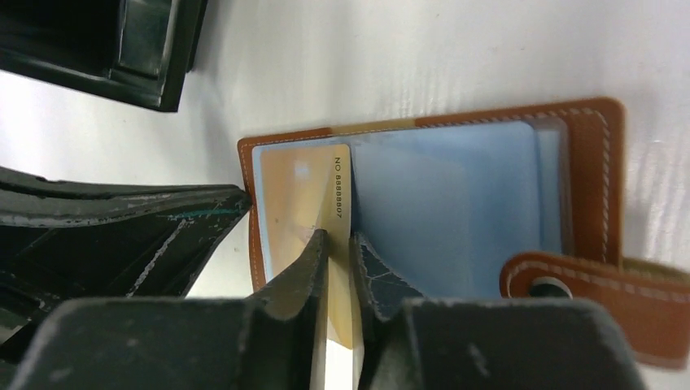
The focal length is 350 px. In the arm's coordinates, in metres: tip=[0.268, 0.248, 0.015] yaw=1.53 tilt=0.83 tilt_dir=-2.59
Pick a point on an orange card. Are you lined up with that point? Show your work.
Orange card: pixel (297, 204)
Going straight down, the gripper lands at: (339, 235)
Offset right in the picture ≈ -0.024 m
Offset up in the picture ≈ 0.010 m
Picture right, in the arm's axes = (cos(yaw), sin(yaw)) = (cos(1.53), sin(1.53)) = (0.041, 0.999)
Picture up, in the arm's axes = (-sin(yaw), cos(yaw)) = (-0.999, 0.041)
Move = offset right · picture right + offset up · picture up = -0.024 · (0.041, 0.999) + 0.010 · (-0.999, 0.041) = (-0.011, -0.024) m
Goal = tip + move = (0.268, 0.248) + (-0.011, -0.024) = (0.257, 0.224) m
Length of the move = √((-0.011)² + (-0.024)²) = 0.026 m
Lined up (within 0.02 m)? 0.026 ≥ 0.02, so no
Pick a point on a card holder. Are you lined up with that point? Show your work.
Card holder: pixel (586, 162)
Going straight down, the gripper lands at: (339, 235)
Offset right in the picture ≈ 0.084 m
Offset up in the picture ≈ 0.036 m
Picture right, in the arm's axes = (cos(yaw), sin(yaw)) = (cos(1.53), sin(1.53)) = (0.041, 0.999)
Picture up, in the arm's axes = (-sin(yaw), cos(yaw)) = (-0.999, 0.041)
Move = offset right · picture right + offset up · picture up = 0.084 · (0.041, 0.999) + 0.036 · (-0.999, 0.041) = (-0.033, 0.085) m
Goal = tip + move = (0.268, 0.248) + (-0.033, 0.085) = (0.235, 0.333) m
Length of the move = √((-0.033)² + 0.085²) = 0.091 m
Lined up (within 0.02 m)? 0.091 ≥ 0.02, so no
